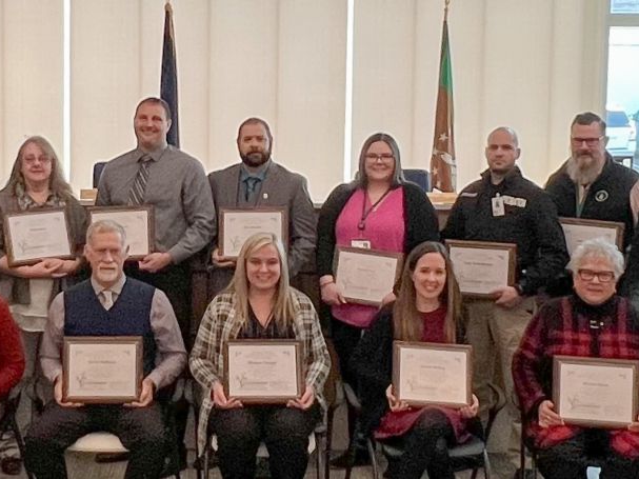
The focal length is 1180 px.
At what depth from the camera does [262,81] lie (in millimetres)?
7884

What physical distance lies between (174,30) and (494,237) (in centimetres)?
346

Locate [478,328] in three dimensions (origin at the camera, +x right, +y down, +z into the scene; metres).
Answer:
(0.64, 0.37, 4.95)

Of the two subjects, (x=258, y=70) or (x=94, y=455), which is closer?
(x=94, y=455)

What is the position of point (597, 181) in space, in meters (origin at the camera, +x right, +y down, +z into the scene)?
(1.16, -0.24, 5.16)

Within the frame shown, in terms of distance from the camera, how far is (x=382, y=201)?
16.2 feet

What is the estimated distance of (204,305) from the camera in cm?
523

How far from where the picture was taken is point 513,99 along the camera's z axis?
8094mm

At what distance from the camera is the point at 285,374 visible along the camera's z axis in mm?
4296

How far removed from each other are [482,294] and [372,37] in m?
3.48

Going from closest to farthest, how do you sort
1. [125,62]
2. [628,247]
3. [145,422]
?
1. [145,422]
2. [628,247]
3. [125,62]

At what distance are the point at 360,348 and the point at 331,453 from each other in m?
0.97

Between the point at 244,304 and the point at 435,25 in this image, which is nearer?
the point at 244,304

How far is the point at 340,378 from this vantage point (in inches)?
186

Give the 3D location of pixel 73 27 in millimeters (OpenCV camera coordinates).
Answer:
(-1630, -1408, 7678)

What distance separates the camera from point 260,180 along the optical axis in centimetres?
509

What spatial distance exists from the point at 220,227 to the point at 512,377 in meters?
1.31

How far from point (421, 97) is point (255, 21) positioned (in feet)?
4.02

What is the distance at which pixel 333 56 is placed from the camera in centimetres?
793

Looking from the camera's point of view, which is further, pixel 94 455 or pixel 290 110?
pixel 290 110

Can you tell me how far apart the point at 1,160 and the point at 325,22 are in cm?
236

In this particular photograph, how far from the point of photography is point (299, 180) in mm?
5117

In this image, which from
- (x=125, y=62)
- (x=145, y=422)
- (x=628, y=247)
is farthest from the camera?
(x=125, y=62)
